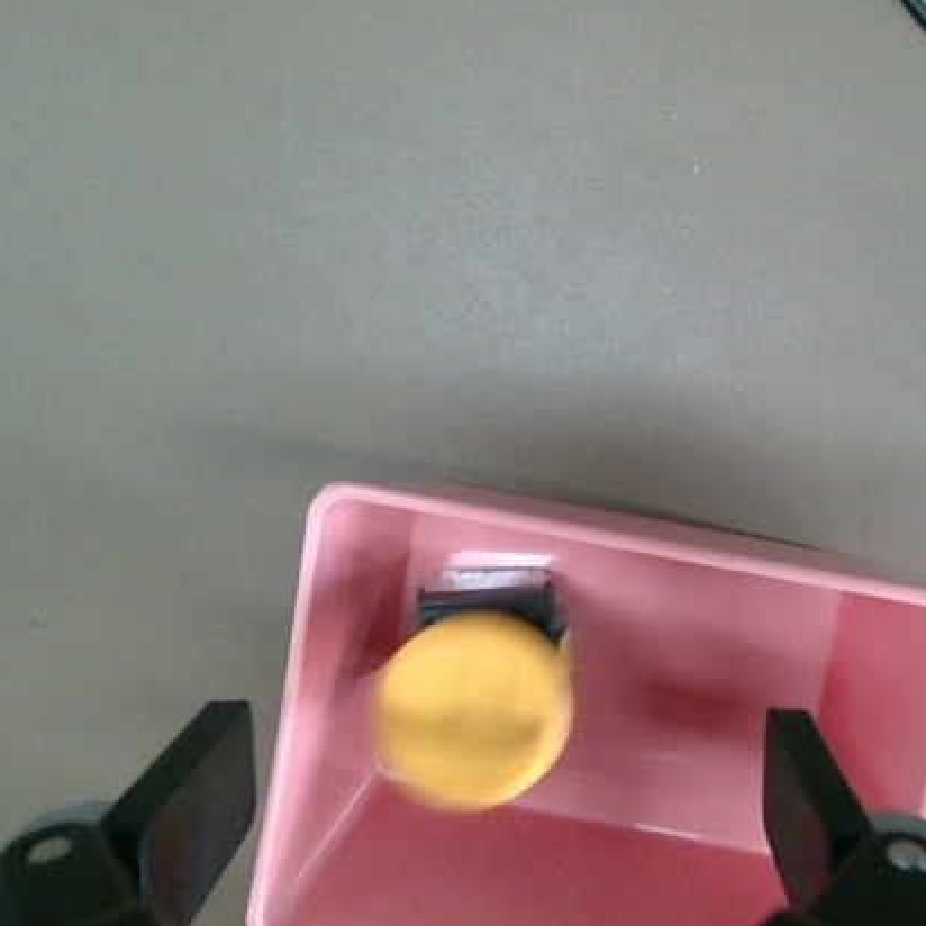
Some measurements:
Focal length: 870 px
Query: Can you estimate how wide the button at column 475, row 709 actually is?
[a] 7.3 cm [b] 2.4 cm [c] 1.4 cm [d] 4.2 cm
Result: d
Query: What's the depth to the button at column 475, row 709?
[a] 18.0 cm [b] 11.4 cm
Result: a
